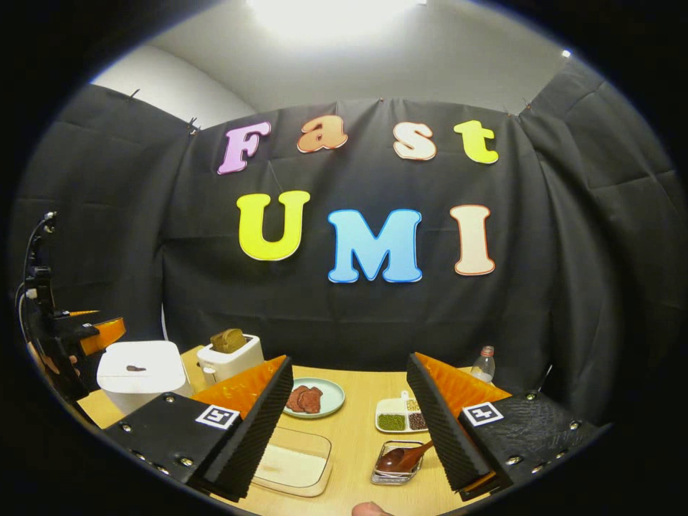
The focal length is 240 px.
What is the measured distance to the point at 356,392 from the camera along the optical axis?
575 mm

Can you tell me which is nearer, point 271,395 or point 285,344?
point 271,395

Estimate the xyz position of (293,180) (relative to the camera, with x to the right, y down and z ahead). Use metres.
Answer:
(-0.217, -0.374, 0.924)

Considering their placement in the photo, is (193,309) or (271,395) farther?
(193,309)

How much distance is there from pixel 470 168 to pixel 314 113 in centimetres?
80.7

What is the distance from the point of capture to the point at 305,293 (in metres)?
0.887

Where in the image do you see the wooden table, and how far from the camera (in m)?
(355, 400), 0.531 m

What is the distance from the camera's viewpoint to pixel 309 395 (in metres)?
0.529

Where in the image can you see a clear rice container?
[292,464]

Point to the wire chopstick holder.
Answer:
(388, 476)

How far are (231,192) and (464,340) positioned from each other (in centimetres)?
123.2

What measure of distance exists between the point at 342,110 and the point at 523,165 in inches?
37.50

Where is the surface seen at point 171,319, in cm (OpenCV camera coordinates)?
(-90.2, 35.7, 91.6)

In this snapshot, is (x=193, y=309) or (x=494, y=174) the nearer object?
(x=494, y=174)

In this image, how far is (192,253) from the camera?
0.930 meters

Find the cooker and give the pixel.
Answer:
(139, 368)

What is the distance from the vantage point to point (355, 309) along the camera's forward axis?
0.857m

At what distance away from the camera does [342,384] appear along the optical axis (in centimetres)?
62.4

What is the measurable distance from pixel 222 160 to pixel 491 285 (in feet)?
4.565

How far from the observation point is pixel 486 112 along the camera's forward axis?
859 mm

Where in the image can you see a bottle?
[484, 363]

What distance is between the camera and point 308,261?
0.894 meters
